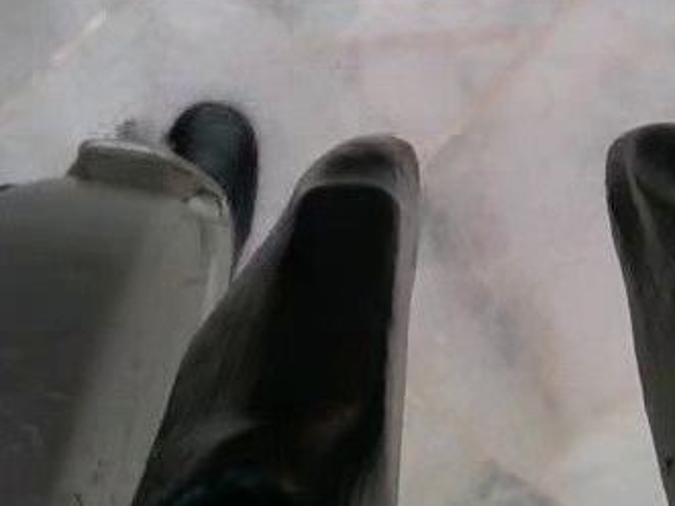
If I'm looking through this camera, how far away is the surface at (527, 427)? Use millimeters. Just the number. 692
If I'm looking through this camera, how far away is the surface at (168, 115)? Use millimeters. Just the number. 618
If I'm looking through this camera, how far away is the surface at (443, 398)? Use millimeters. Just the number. 682
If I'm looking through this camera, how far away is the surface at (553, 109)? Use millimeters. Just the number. 632
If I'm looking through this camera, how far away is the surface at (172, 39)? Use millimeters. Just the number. 606
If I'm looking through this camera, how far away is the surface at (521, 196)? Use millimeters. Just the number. 648
